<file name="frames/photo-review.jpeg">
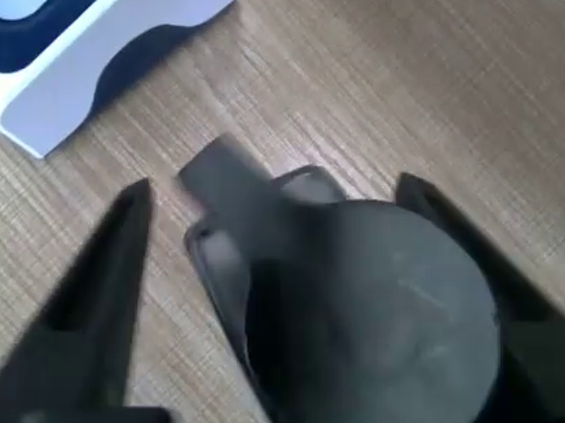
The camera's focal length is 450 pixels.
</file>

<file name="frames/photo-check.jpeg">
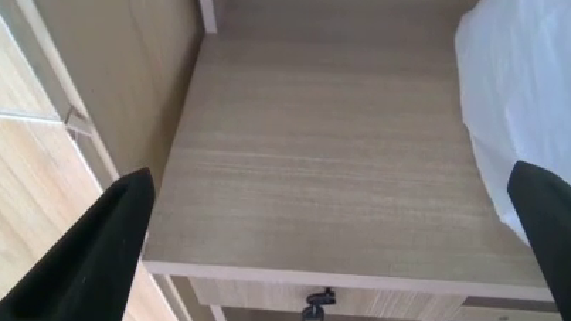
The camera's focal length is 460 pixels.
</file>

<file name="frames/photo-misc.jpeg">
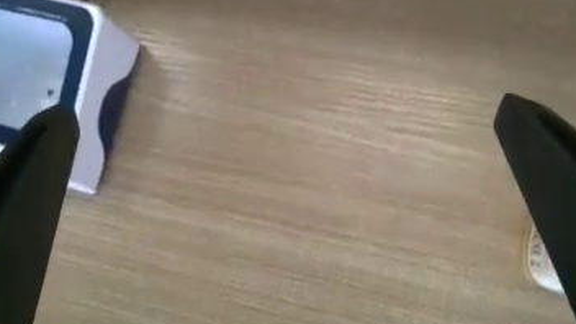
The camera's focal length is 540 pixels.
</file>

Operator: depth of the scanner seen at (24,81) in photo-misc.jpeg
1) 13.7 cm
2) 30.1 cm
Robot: 2
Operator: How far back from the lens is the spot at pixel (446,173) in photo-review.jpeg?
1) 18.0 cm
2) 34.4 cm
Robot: 1
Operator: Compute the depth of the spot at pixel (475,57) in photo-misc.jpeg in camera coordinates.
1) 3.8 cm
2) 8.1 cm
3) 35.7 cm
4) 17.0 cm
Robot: 3
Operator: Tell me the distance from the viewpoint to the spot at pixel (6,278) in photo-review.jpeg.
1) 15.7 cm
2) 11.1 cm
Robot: 1
